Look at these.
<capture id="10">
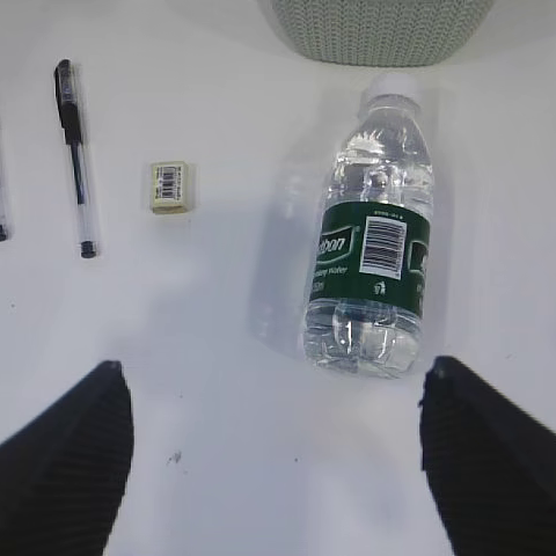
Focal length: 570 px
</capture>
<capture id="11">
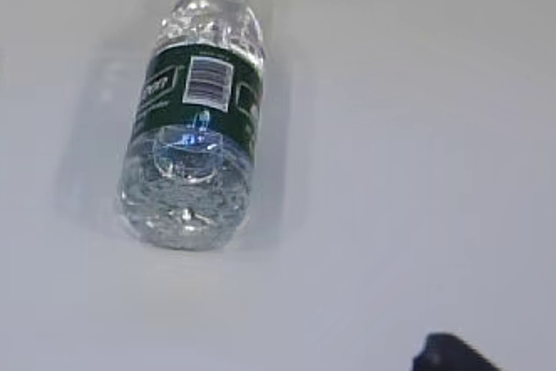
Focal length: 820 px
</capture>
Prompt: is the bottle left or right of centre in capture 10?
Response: Right

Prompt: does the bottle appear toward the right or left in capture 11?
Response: Left

